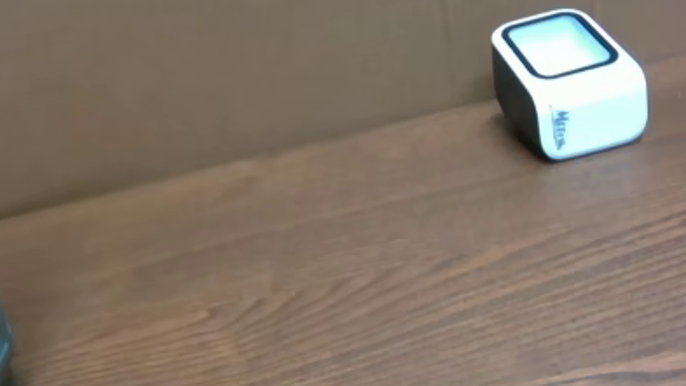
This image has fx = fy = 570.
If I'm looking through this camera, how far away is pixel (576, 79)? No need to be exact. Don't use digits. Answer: nineteen inches
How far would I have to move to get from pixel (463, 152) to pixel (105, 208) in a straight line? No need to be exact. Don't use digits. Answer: fifteen inches
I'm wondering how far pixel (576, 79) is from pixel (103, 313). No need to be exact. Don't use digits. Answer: sixteen inches
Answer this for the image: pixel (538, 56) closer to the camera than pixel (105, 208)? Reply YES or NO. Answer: YES
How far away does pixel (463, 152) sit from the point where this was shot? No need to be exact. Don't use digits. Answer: twenty-one inches
